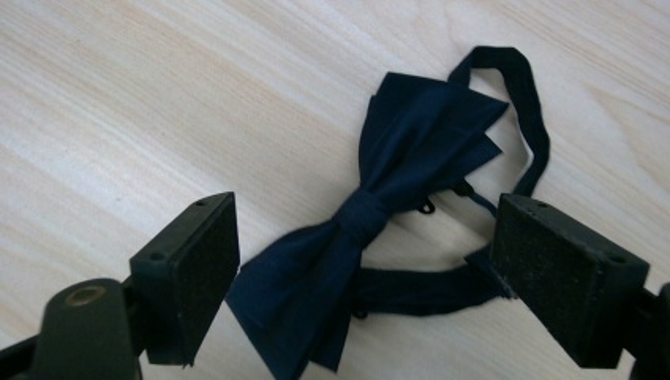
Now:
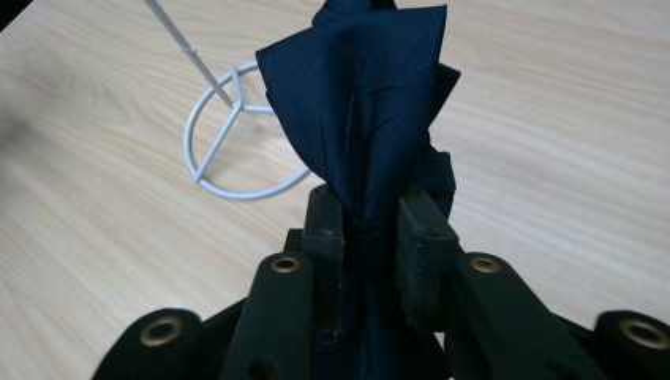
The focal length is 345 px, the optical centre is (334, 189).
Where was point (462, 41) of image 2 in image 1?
out of view
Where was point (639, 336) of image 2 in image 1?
on the gripper
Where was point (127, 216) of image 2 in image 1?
out of view
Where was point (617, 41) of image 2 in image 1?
out of view
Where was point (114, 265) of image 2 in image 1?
out of view
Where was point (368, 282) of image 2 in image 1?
moved
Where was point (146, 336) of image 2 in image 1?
on the gripper
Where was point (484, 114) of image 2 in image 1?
out of view
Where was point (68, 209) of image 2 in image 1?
out of view
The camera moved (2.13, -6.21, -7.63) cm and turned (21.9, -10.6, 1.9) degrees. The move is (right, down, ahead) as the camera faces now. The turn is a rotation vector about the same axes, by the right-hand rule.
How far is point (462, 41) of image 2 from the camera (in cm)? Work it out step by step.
In image 1: out of view, so can't triangulate
Depth by eye: about 28.0 cm
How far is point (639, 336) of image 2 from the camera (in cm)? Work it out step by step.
In image 1: it moves with the camera, so can't triangulate
Depth by eye: about 5.7 cm
